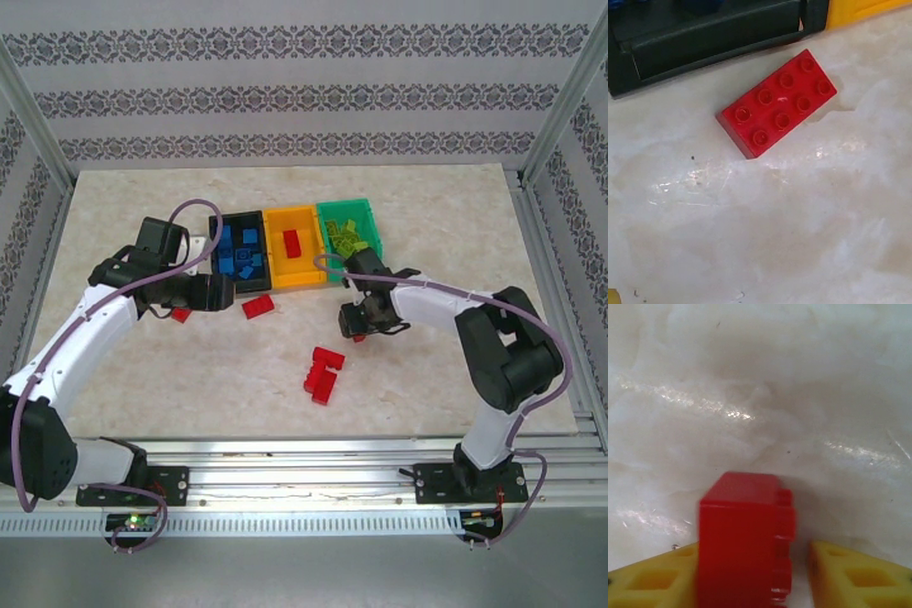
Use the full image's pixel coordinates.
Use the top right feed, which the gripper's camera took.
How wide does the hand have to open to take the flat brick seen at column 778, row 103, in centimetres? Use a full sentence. The breadth of the flat brick seen at column 778, row 103 is about 3.2 centimetres.
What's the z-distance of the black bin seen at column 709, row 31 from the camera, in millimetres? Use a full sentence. The estimated depth of the black bin seen at column 709, row 31 from the camera is 210 millimetres.
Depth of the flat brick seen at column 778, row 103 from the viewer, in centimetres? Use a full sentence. From the viewpoint of this photo, the flat brick seen at column 778, row 103 is 24.2 centimetres away.
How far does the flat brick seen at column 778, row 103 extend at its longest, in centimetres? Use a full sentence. The actual length of the flat brick seen at column 778, row 103 is close to 6.6 centimetres.
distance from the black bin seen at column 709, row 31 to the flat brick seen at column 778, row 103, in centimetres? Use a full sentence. The real-world distance between the black bin seen at column 709, row 31 and the flat brick seen at column 778, row 103 is approximately 5.6 centimetres.
